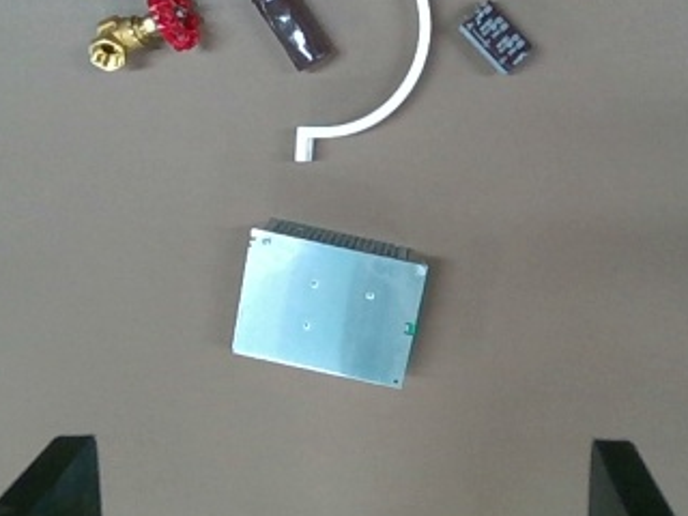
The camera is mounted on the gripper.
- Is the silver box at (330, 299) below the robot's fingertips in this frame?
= no
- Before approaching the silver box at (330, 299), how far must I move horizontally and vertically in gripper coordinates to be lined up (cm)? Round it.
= 4 to the left, then 7 down
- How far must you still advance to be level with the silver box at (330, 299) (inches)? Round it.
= 17
